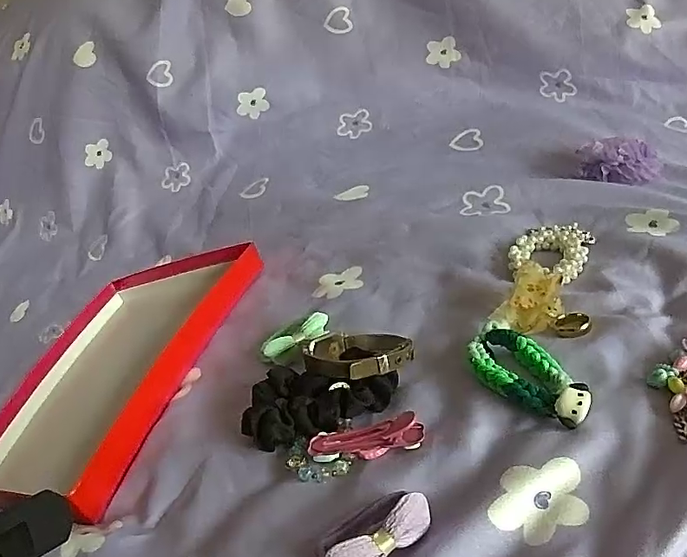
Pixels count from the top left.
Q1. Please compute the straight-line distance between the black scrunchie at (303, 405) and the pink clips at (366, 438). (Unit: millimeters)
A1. 45

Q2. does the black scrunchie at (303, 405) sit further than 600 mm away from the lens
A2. No.

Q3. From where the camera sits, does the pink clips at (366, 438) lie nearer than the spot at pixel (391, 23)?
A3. Yes.

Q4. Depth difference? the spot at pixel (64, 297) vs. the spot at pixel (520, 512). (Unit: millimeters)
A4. 444

